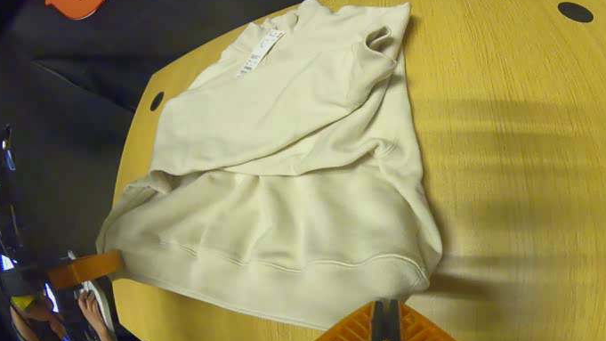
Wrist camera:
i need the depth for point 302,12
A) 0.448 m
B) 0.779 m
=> A
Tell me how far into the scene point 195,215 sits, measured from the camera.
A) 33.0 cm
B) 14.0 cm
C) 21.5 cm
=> A
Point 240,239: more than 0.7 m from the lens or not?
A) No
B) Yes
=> A
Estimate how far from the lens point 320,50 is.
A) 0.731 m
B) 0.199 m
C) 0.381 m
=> C
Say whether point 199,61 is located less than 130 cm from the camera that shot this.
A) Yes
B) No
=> A
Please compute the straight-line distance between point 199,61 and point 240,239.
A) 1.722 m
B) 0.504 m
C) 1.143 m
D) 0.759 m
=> B
